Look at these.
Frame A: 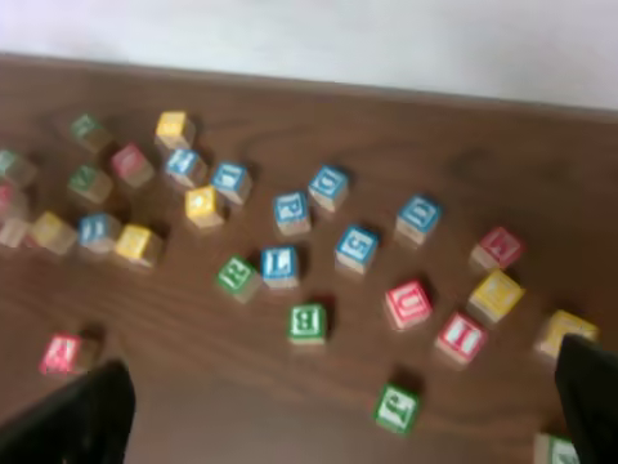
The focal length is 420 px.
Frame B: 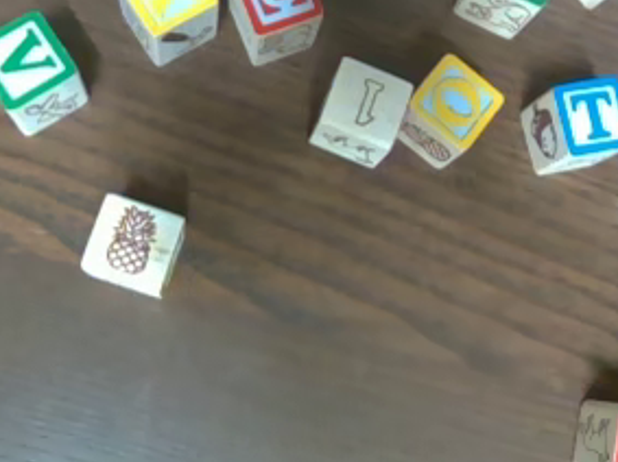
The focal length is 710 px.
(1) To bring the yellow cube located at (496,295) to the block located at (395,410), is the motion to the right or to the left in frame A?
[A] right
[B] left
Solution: B
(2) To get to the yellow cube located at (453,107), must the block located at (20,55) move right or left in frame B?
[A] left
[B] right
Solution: B
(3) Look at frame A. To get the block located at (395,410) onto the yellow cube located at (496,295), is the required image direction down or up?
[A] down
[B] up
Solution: B
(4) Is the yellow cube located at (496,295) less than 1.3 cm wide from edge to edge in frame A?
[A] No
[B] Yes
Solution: A
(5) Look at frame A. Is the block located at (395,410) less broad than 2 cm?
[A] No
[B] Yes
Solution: A
